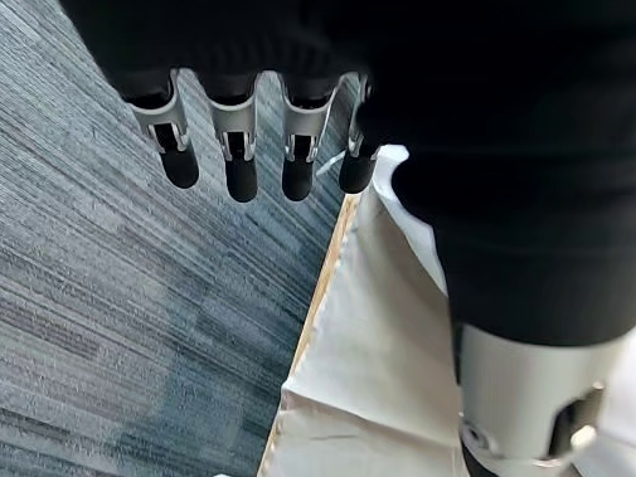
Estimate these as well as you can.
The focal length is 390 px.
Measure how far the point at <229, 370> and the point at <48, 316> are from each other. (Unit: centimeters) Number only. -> 28.6
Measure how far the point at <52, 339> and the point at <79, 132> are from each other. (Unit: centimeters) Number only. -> 29.2
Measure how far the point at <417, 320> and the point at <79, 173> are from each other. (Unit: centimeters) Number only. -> 49.7
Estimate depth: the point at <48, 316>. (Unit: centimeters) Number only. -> 49.4
